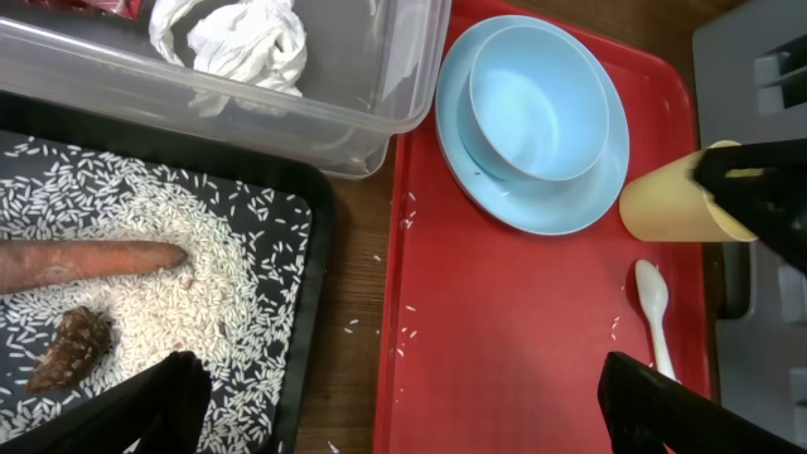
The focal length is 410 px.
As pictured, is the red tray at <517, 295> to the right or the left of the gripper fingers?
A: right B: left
A
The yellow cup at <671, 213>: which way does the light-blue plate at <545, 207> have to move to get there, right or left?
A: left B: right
B
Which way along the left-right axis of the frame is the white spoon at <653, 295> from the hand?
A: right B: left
A
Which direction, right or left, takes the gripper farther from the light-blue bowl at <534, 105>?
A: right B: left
B
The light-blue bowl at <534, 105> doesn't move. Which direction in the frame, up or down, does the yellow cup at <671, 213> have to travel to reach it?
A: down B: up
B
